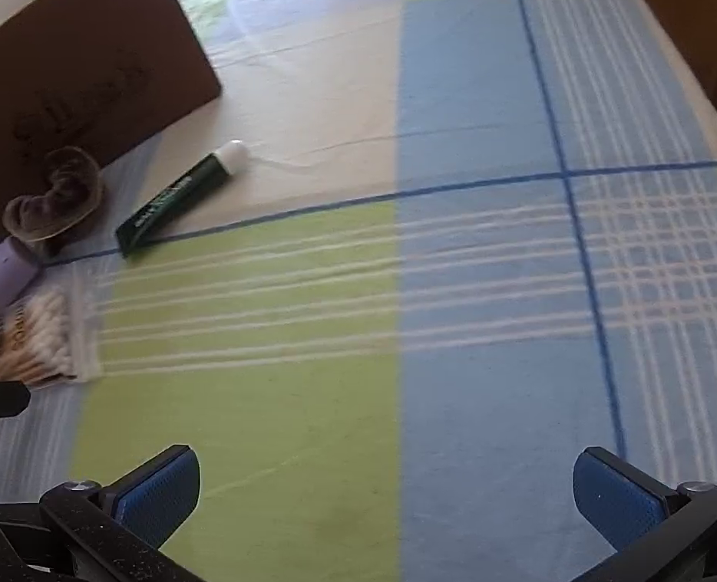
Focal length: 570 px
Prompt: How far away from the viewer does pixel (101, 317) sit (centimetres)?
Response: 26.6 cm.

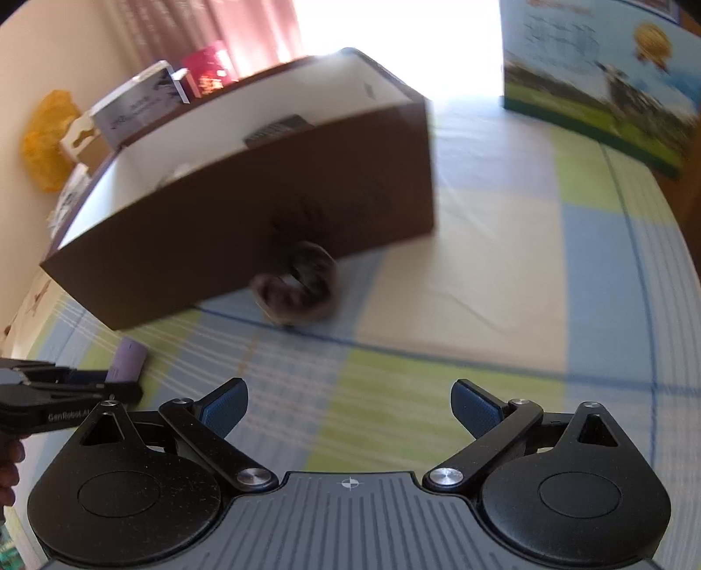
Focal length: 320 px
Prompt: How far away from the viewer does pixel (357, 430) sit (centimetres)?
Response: 18.9 cm.

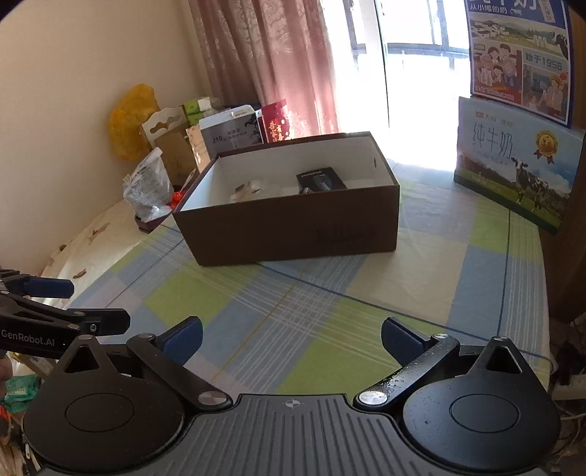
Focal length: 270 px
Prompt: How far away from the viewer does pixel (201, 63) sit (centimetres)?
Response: 167.1 cm.

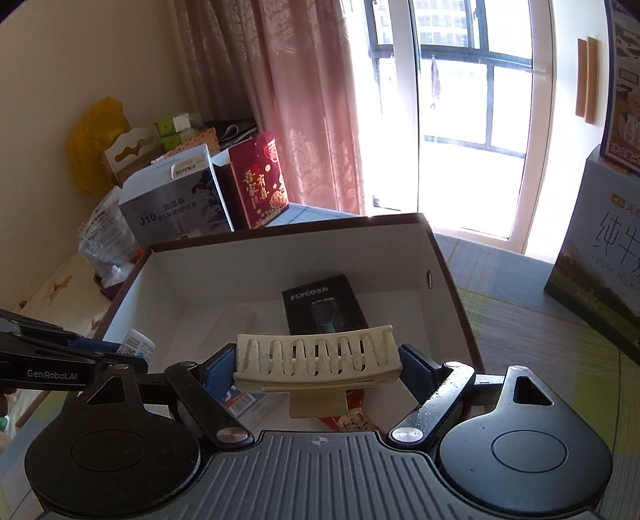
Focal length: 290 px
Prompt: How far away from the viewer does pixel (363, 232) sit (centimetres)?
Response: 31.9 cm.

